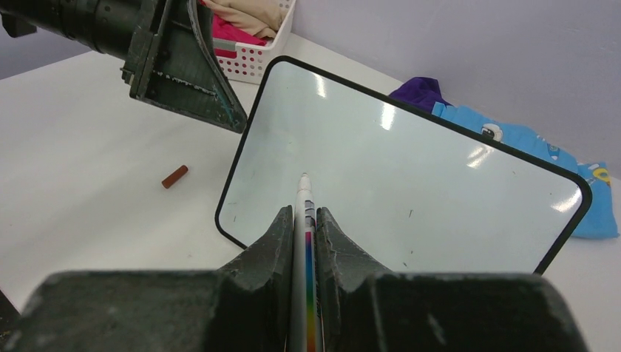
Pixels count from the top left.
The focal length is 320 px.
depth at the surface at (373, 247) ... 30.0 centimeters.
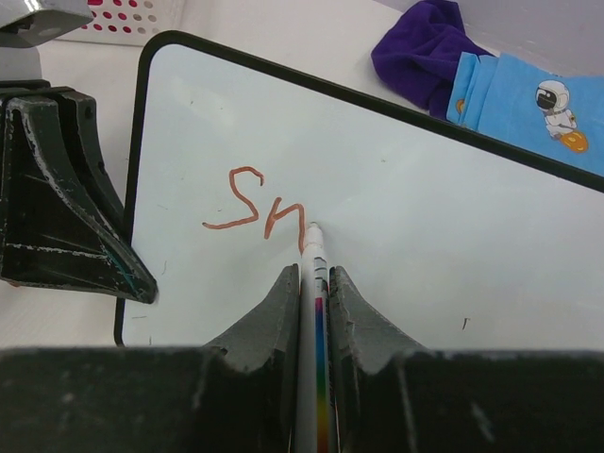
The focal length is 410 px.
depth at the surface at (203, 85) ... 18.8 centimeters.
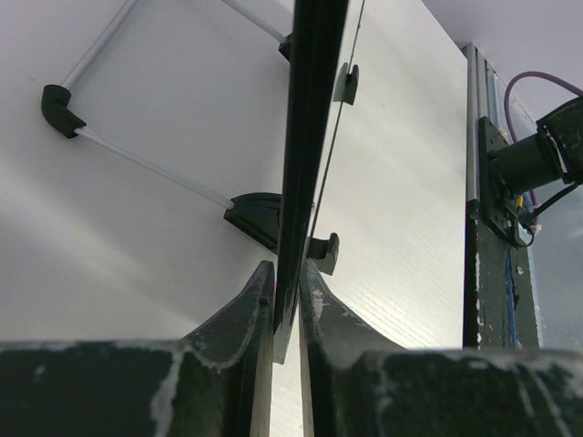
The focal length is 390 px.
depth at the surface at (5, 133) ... 16.3 centimeters.
